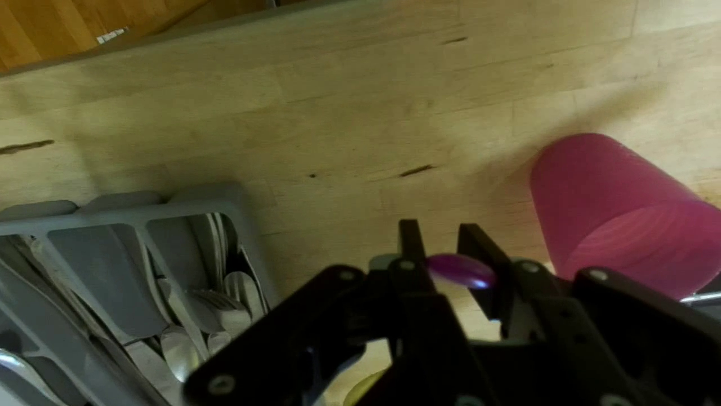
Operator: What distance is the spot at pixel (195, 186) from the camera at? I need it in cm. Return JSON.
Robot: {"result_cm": 27.2}
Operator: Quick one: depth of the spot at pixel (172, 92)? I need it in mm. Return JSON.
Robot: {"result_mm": 235}
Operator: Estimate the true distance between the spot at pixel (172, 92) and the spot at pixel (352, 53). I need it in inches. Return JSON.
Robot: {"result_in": 4.1}
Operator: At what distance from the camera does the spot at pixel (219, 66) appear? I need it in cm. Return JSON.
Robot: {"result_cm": 22.6}
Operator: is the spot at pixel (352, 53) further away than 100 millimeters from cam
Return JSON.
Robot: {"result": true}
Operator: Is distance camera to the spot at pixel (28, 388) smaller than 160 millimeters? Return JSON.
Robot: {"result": false}
